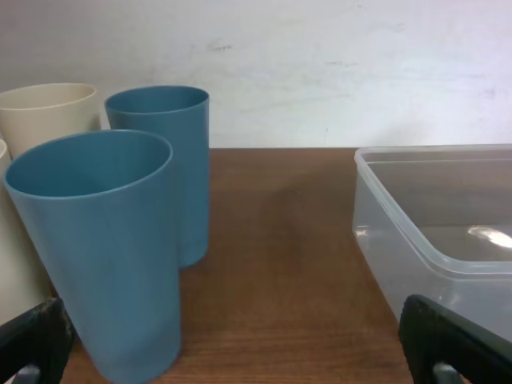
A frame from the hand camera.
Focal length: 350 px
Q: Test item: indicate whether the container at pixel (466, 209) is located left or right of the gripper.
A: right
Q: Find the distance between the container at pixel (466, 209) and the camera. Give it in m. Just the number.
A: 0.405
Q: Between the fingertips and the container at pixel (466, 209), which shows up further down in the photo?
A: the fingertips
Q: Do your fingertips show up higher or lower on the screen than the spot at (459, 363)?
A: higher
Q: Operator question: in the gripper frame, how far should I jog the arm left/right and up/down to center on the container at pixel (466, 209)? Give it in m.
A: right 0.269; down 0.124
